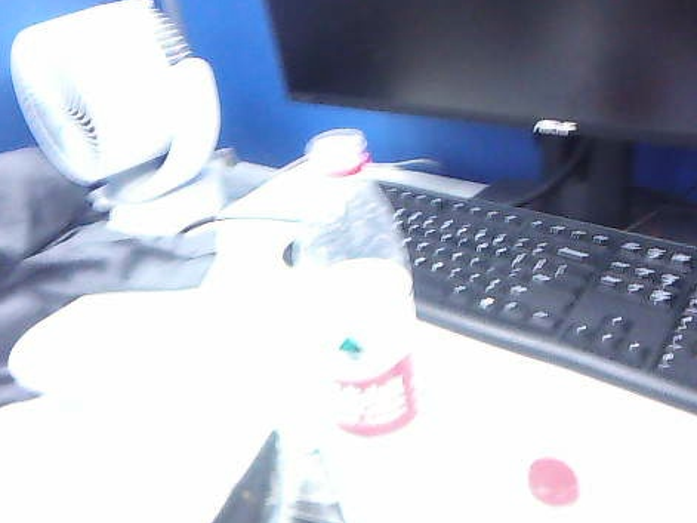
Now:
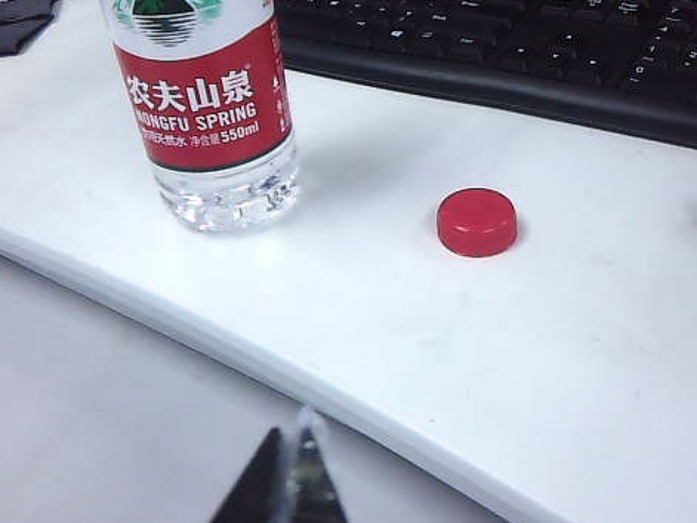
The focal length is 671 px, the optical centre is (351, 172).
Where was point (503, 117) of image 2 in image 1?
[570, 380]
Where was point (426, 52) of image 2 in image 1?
[511, 318]
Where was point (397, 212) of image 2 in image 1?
[495, 464]
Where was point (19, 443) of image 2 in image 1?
out of view
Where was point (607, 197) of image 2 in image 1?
[645, 463]
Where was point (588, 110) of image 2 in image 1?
[632, 384]
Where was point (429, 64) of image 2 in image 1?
[513, 330]
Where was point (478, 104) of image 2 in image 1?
[551, 365]
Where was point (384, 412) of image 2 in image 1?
out of view
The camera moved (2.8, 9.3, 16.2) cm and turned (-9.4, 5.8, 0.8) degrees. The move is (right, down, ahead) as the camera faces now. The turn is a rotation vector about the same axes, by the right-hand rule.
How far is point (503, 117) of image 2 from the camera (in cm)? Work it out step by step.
Same point in image 1: (570, 380)
Lens distortion: small
Without the rotation = (570, 380) rotated by (9.4, -5.8, -0.8) degrees = (493, 258)
Shift in y = 258 - 117 = 141 px
Pixels from centre = 258 - 172 = 86 px
Depth = (focal length * move down - pixels from centre * move ahead) / shift = (671 * 9.3 - 86 * 16.2) / 141 = (6240.3 - 1393.2) / 141 = 4847.1 / 141 = 34.4 cm
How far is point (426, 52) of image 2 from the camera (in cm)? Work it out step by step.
Same point in image 1: (511, 318)
Lens distortion: small
Without the rotation = (511, 318) rotated by (9.4, -5.8, -0.8) degrees = (439, 202)
Shift in y = 202 - 52 = 150 px
Pixels from centre = 202 - 172 = 30 px
Depth = (focal length * move down - pixels from centre * move ahead) / shift = (671 * 9.3 - 30 * 16.2) / 150 = (6240.3 - 486) / 150 = 5754.3 / 150 = 38.4 cm
